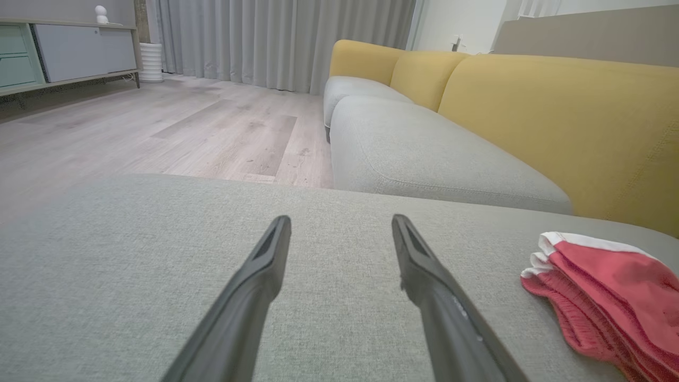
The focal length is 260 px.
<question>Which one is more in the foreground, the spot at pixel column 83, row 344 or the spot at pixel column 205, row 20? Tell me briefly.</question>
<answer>The spot at pixel column 83, row 344 is closest.</answer>
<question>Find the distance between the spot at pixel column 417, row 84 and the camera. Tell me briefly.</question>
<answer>Approximately 1853 millimeters.</answer>
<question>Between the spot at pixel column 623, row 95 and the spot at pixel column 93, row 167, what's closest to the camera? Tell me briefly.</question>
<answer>Going with the spot at pixel column 623, row 95.</answer>
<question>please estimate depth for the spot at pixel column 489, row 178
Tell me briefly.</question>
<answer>608 millimeters.</answer>
